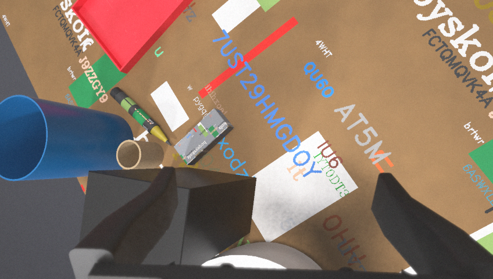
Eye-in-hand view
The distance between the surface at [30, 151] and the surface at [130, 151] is 12.1 cm.
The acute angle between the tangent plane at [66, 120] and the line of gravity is 0°.
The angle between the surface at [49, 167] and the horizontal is 90°.
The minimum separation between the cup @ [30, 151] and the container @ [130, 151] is 1.4 cm.
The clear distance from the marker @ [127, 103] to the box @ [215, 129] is 1.1 cm.
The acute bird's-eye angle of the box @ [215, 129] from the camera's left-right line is 40°.
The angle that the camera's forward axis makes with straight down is 19°.
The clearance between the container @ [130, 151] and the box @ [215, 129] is 2.8 cm.
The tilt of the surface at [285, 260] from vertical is 2°.
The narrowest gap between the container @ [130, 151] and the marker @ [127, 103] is 0.8 cm.
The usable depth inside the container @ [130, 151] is 4.3 cm.
